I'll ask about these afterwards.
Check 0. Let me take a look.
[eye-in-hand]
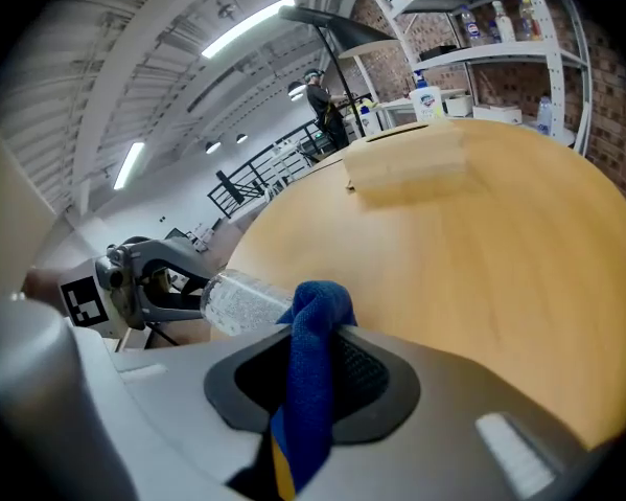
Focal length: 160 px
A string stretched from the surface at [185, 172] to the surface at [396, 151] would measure 17 feet.
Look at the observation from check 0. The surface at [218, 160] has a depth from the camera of 13 feet.
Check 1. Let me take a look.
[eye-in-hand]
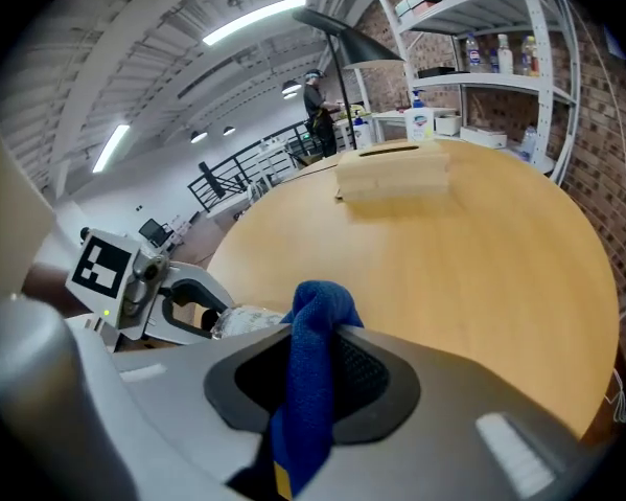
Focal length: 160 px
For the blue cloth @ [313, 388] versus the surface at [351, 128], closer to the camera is the blue cloth @ [313, 388].
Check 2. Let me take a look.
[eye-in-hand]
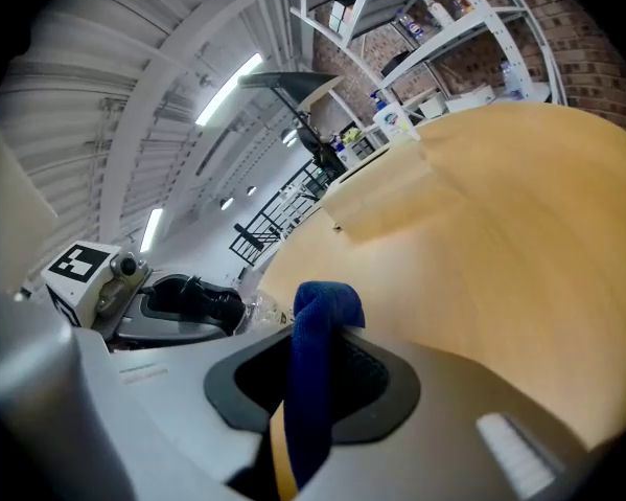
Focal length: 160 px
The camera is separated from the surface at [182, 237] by 12 feet.
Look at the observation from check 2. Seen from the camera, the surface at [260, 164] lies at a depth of 14 feet.
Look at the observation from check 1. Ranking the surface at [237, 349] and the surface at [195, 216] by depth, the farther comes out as the surface at [195, 216].
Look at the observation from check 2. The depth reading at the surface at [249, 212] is 15 feet.
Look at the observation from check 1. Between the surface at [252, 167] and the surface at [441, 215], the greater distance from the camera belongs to the surface at [252, 167].
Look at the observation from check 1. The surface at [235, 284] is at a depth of 1 foot.
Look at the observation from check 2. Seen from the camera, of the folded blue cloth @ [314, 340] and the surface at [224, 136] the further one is the surface at [224, 136].
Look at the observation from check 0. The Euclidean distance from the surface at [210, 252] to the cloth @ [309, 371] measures 13 feet.
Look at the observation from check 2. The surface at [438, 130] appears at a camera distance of 1 foot.
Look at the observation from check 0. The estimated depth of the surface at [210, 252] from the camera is 10 feet.
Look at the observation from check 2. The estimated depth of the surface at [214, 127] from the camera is 7 feet.
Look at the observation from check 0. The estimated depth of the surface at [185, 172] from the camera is 11 feet.
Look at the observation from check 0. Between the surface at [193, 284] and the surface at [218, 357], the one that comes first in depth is the surface at [218, 357].
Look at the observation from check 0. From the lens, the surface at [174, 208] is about 11 feet away.
